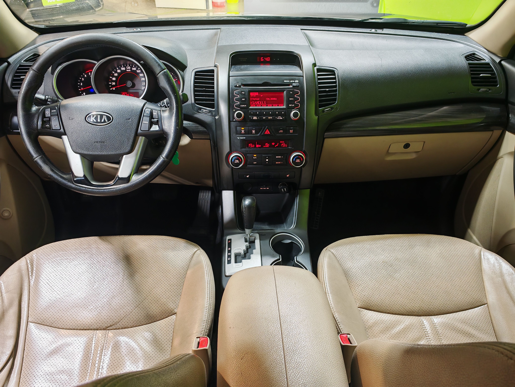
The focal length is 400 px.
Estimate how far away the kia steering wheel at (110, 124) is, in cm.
98.2
